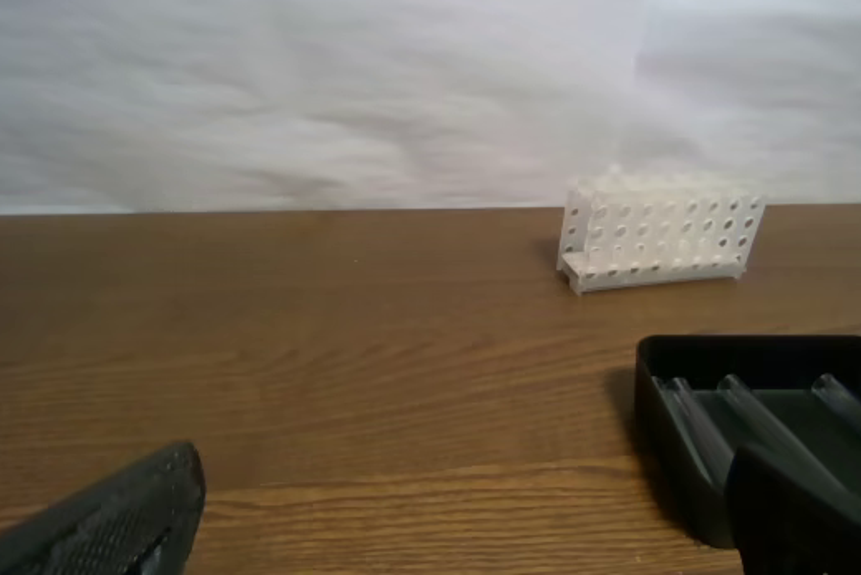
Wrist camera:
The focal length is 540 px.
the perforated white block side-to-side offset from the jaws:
Right 0.16 meters.
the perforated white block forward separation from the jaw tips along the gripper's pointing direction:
0.38 meters.
